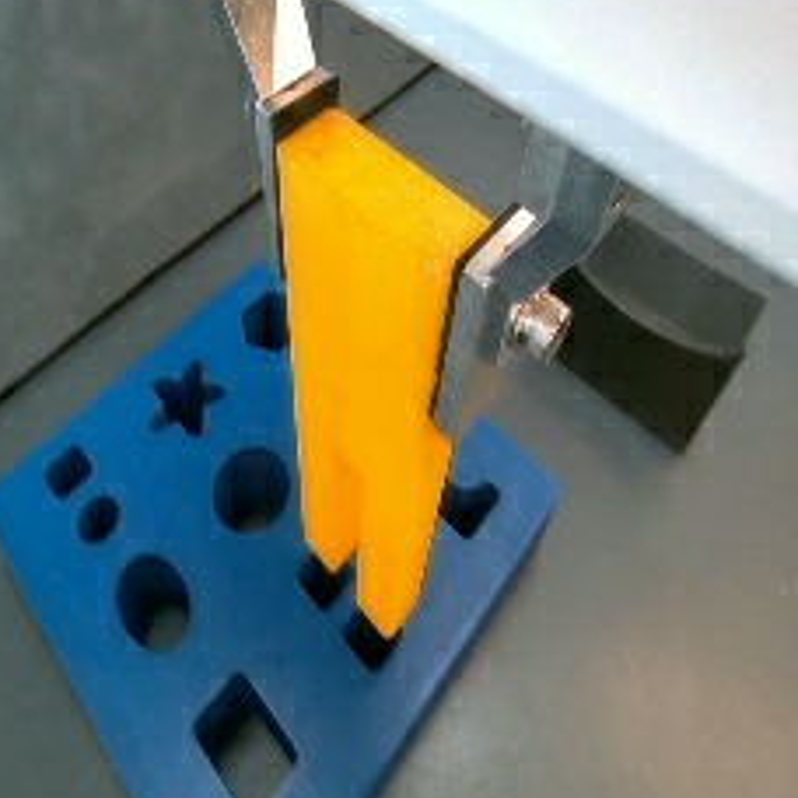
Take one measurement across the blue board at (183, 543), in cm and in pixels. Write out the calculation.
Physical size ≈ 23.5 cm
Edges: (42, 444), (423, 712)
Apparent size = √((423 - 42)² + (712 - 444)²) = 466 px
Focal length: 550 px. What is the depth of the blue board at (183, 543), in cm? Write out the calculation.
Depth = focal length · physical size / apparent size = 550 · 23.5 / 466 = 27.7 cm
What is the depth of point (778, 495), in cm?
34.5
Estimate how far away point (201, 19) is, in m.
0.46
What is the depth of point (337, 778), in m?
0.23
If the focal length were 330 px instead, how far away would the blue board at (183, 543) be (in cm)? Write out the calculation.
Depth = focal length · physical size / apparent size = 330 · 23.5 / 466 = 16.6 cm
